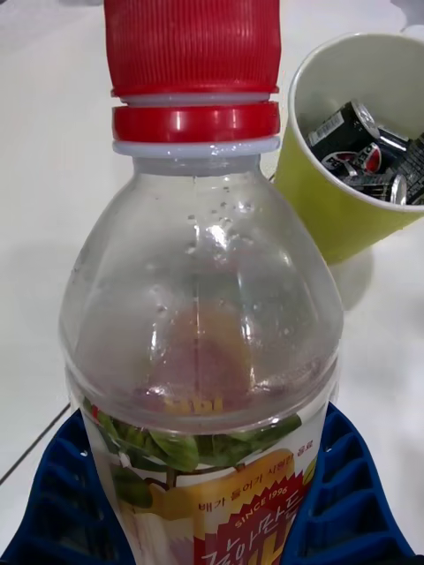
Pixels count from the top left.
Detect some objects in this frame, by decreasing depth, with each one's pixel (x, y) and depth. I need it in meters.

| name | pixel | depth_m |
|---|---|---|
| black can | [382, 154] | 0.396 |
| yellow green bucket | [381, 71] | 0.383 |
| black can | [352, 128] | 0.370 |
| black can | [387, 187] | 0.349 |

